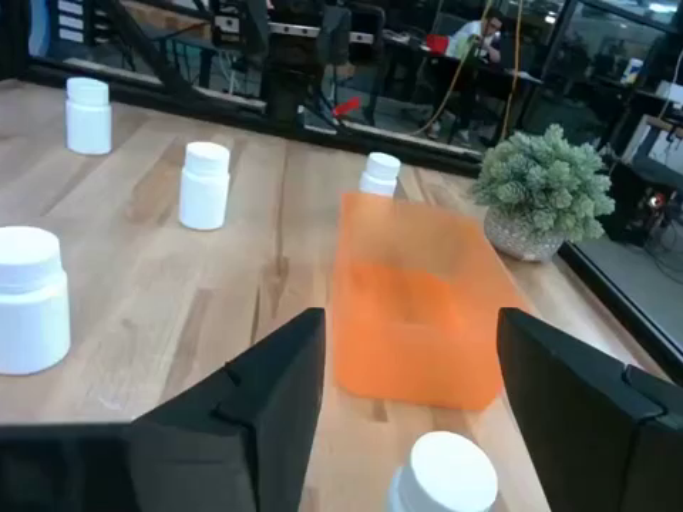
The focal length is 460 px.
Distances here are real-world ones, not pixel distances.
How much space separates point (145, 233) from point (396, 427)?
0.873 ft

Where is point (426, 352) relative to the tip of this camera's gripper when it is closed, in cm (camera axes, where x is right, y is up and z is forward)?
(3.3, -4.0, 17.1)

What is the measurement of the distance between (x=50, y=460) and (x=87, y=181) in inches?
19.37

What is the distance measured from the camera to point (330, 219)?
514 mm

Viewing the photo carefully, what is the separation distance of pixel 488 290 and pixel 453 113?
4206mm

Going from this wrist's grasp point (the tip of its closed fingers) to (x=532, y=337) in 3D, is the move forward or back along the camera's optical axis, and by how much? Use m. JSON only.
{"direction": "back", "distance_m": 0.022}

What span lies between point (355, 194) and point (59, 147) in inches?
13.24

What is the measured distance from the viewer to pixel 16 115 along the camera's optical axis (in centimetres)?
55.5

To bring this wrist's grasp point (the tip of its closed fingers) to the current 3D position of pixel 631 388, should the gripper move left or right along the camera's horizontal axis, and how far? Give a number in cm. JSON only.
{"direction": "right", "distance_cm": 2.3}

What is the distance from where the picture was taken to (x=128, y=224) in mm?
415

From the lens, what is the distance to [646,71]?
379.3 centimetres

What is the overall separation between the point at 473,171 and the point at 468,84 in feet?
12.33

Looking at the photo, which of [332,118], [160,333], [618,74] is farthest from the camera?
[618,74]

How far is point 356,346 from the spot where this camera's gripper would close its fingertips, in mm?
176

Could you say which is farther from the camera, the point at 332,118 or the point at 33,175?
the point at 332,118

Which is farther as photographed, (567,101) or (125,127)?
(567,101)

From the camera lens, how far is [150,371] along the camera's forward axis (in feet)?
0.94

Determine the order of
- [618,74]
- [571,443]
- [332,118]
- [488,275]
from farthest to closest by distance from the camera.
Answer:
1. [618,74]
2. [332,118]
3. [488,275]
4. [571,443]

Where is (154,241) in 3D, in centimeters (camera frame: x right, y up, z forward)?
(-15.7, 1.3, 40.3)

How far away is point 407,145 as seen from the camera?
0.80 meters

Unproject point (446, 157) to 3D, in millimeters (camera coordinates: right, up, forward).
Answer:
(183, 172, 790)

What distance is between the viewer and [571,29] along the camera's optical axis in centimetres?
412.8

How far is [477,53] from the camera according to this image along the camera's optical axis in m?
3.88

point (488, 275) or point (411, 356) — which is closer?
point (411, 356)

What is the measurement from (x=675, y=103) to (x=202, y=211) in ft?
13.81

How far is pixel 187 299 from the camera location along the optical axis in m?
0.35

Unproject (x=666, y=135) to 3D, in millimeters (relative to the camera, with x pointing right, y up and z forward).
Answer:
(2496, 923, 3327)
